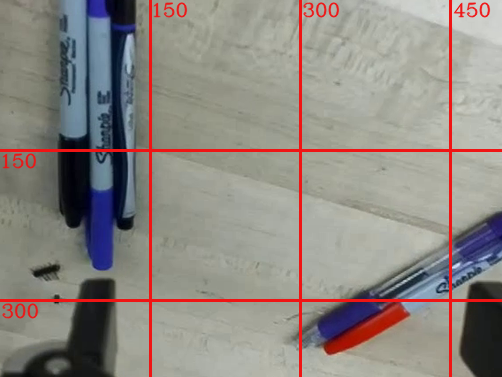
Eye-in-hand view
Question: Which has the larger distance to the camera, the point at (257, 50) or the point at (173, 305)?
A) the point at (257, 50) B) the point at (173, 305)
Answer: B

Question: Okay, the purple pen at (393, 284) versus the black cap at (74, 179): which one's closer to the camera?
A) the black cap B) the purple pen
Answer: A

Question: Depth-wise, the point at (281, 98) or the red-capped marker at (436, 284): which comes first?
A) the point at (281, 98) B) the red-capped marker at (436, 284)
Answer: A

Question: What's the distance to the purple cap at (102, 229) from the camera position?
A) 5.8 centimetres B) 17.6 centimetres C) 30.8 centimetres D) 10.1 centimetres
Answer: C

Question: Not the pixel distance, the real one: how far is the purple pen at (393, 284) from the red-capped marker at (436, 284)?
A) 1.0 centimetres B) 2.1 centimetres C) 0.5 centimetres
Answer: B

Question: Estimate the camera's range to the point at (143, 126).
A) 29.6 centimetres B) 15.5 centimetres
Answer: A

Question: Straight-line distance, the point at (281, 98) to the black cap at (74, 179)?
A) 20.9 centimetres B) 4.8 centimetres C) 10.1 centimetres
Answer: C

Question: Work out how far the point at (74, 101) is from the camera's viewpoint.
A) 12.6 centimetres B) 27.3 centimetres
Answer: B

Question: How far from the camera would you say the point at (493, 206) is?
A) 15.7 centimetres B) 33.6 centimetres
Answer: B

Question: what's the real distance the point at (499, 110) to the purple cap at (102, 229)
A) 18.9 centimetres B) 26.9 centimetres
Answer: A

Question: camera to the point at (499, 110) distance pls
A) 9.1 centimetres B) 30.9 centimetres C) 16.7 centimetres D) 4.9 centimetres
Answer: B

